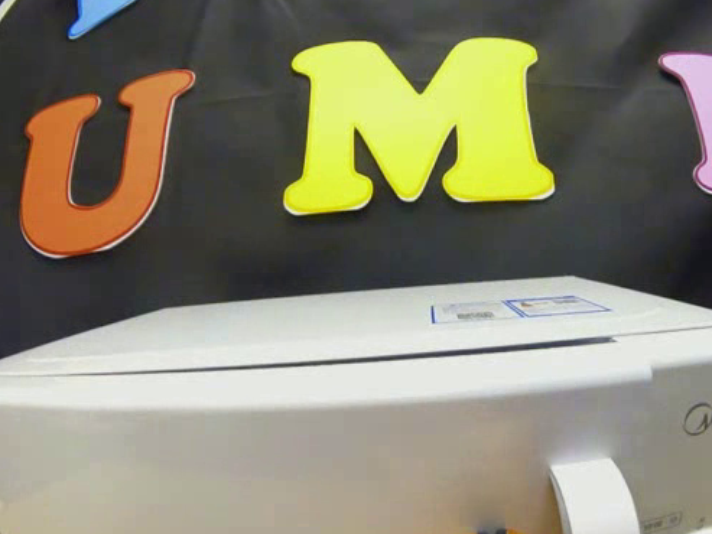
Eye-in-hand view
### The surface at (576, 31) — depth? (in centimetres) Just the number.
56

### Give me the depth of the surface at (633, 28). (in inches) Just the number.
21

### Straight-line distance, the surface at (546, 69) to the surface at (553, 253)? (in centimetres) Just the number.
31

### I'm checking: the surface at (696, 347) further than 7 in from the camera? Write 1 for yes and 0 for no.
0

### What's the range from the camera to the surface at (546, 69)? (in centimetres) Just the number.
57

